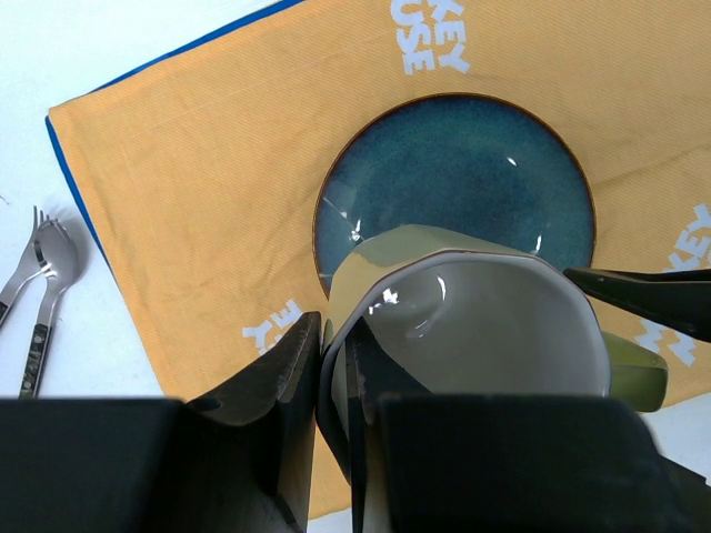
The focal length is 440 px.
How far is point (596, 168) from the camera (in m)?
0.339
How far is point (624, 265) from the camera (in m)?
0.350
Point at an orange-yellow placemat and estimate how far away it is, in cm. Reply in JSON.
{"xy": [201, 167], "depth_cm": 35.6}
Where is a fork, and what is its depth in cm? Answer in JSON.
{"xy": [24, 265], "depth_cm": 37.6}
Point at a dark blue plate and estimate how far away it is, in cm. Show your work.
Position in the image: (456, 179)
Edges: (320, 199), (583, 176)
Apparent size = √((583 − 320)² + (199 − 176)²) = 264 px
True size ≈ 19.6 cm
Distance = focal length × true size ÷ apparent size = 440 × 19.6 ÷ 264 = 32.7 cm
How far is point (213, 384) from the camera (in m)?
0.381
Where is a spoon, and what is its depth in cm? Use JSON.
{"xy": [54, 268], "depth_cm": 36.9}
